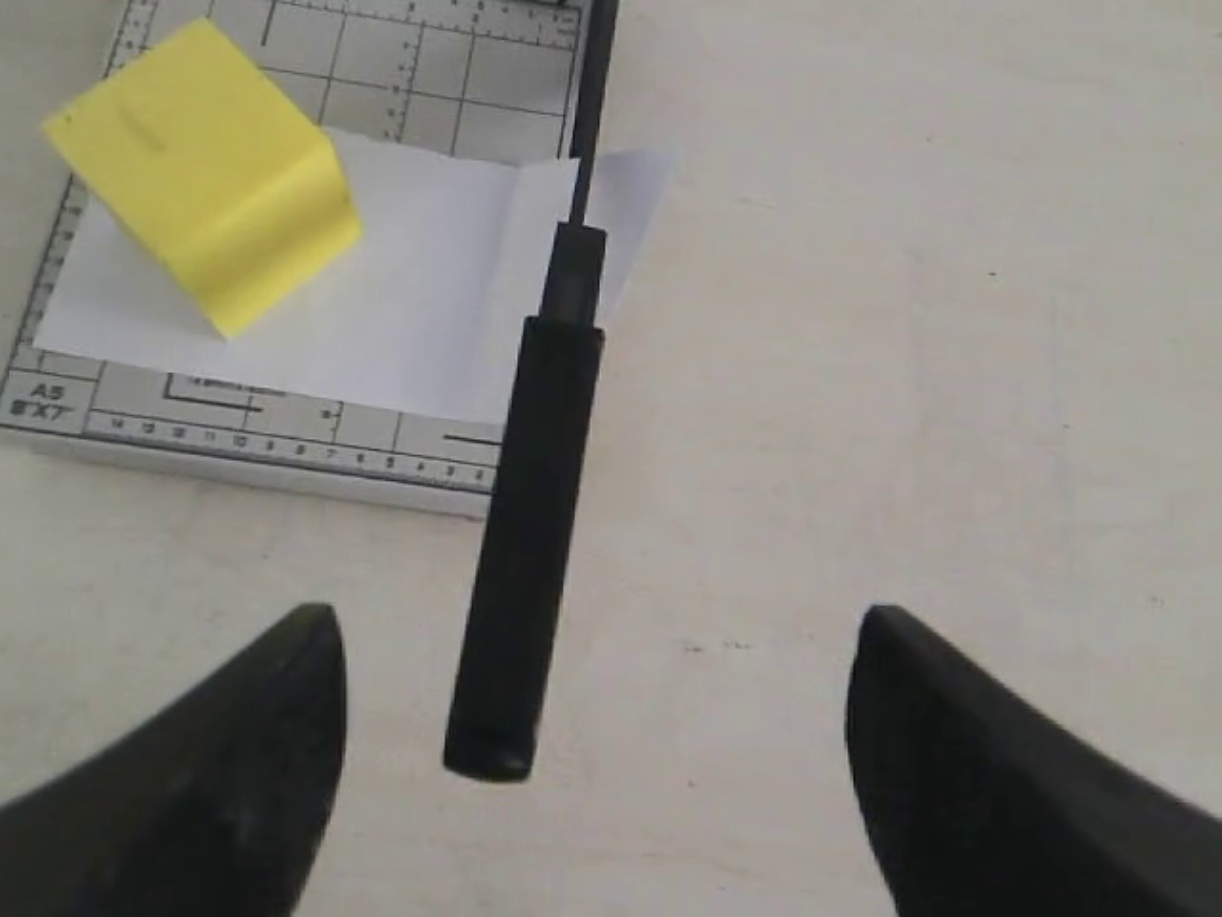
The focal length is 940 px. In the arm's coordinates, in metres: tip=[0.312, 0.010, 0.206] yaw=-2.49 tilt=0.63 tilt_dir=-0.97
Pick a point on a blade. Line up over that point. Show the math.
Blade: at (526, 572)
Going straight down, the gripper lands at: (564, 684)
Gap right in the image: about -0.011 m
Gap up in the image: about 0.021 m
Image right, in the arm's axes = (cos(yaw), sin(yaw)) = (cos(-2.49), sin(-2.49)) = (-0.795, -0.606)
Image up, in the arm's axes = (-sin(yaw), cos(yaw)) = (0.606, -0.795)
Move = gap right * image right + gap up * image up = -0.011 * (-0.795, -0.606) + 0.021 * (0.606, -0.795) = (0.021, -0.010) m
New position = tip + move = (0.312, 0.010) + (0.021, -0.010) = (0.333, 0.000) m
Length of the move = sqrt(0.021^2 + (-0.010)^2) = 0.023 m
Lined up before moving (within 0.02 m)? 0.023 >= 0.02, so no
